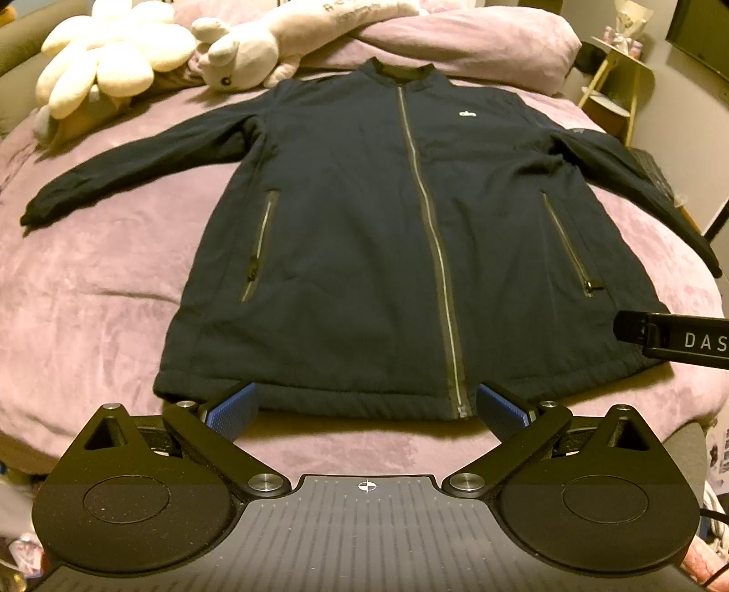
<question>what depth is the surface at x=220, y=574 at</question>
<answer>1.4 inches</answer>
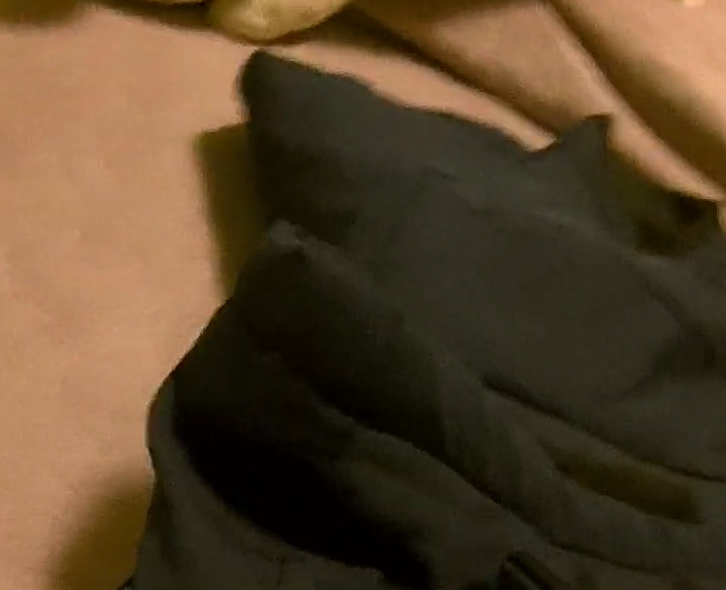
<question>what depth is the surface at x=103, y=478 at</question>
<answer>7.5 inches</answer>
